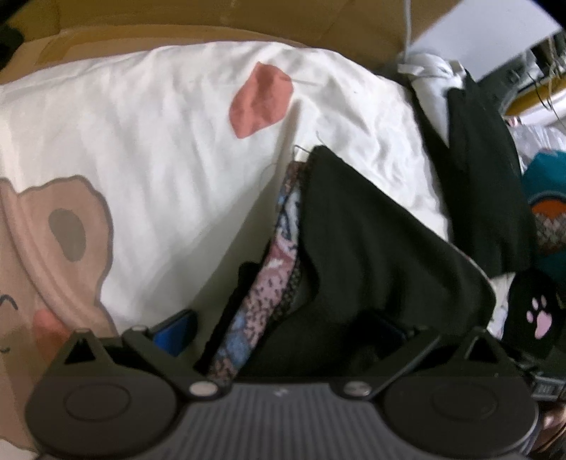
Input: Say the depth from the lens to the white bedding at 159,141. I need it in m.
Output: About 0.146 m.
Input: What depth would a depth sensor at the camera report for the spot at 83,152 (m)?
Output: 0.121 m.
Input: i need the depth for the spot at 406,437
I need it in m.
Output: Around 0.041 m.
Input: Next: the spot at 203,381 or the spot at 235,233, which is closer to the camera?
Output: The spot at 203,381, by the look of it.
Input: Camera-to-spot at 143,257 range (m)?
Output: That's 0.129 m.
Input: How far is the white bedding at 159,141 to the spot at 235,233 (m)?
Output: It's about 0.079 m.
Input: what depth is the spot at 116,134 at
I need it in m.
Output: About 0.133 m from the camera.
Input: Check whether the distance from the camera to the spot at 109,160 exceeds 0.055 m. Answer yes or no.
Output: Yes.
